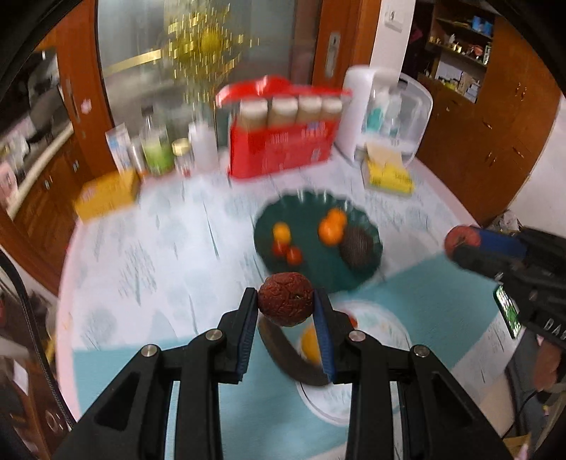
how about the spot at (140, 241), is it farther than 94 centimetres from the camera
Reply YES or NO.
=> NO
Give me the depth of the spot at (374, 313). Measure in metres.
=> 0.328 metres
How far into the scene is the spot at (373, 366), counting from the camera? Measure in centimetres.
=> 6.1 centimetres
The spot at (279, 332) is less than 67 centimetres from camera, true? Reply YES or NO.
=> YES
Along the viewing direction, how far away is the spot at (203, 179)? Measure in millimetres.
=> 506 millimetres
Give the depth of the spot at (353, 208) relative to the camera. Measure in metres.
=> 0.442 metres
